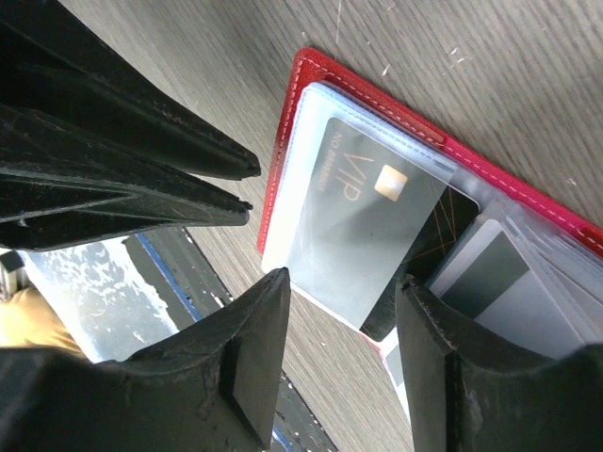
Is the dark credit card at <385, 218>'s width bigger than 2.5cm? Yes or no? Yes
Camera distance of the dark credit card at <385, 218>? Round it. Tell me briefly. Around 14cm.
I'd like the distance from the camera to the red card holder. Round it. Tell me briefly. Roughly 13cm from the viewpoint.
